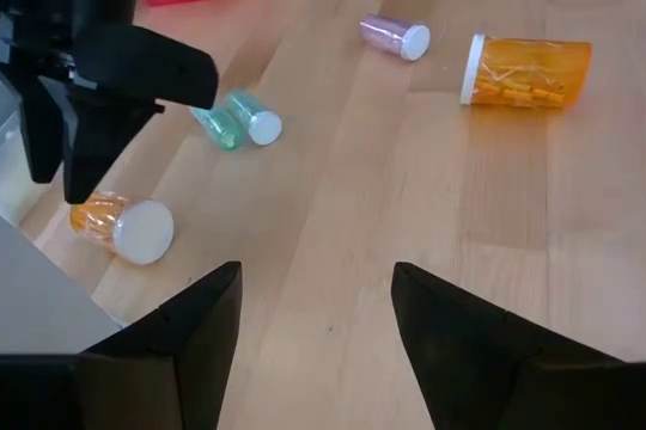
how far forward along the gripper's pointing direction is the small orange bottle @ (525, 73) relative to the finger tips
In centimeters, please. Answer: That'd be 17.4 cm.
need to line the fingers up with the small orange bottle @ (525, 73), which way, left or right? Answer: I'm going with right.
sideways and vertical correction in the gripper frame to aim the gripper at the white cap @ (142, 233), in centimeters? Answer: Shift 10.7 cm left and 4.6 cm down.
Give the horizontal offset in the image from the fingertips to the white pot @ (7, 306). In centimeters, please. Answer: 11.2 cm left, roughly.
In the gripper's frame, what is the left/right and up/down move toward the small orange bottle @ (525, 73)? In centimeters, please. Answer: Move 15.0 cm right and 6.0 cm up.
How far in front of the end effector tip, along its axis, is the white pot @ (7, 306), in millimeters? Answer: 26 mm from the fingertips.
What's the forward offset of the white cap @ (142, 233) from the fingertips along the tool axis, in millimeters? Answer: Approx. 153 mm.
